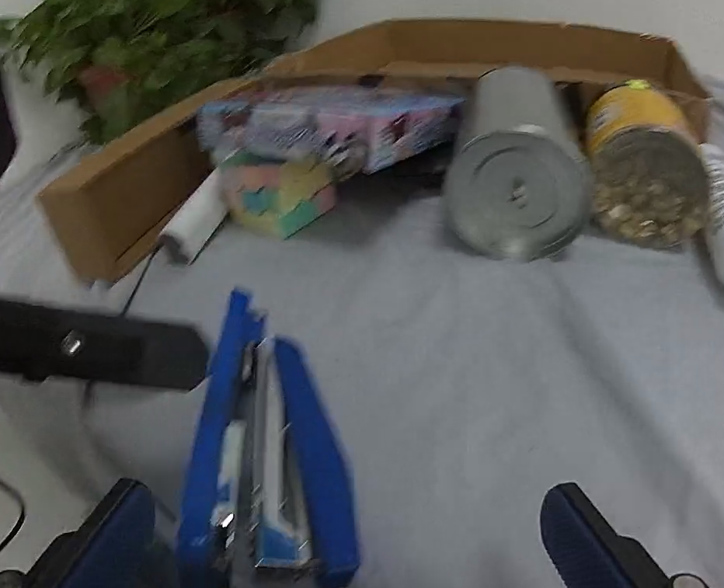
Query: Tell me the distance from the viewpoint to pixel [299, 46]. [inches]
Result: Depth: 35.2 in.
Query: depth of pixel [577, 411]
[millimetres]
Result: Pixel [577, 411] sits about 201 mm away.
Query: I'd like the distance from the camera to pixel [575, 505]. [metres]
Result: 0.092 m.
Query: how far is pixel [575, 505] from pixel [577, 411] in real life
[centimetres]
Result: They're about 12.1 cm apart.
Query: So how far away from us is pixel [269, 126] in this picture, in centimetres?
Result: The depth is 29.0 cm.
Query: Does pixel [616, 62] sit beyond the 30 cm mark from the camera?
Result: Yes.
